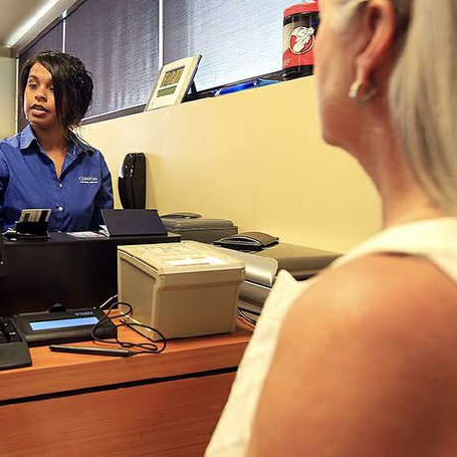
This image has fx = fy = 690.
| closer one (the white plastic box @ (180, 287), the red container @ (300, 36)) | the white plastic box |
| pixel (189, 373) vs pixel (83, 245) nearer camera | pixel (189, 373) |
| true distance the white plastic box @ (180, 287) to the red container @ (300, 36) | 75.0 centimetres |
| distance from camera to pixel (71, 368) | 105.1 centimetres |
| pixel (452, 2) depth estimate | 65.4 centimetres |
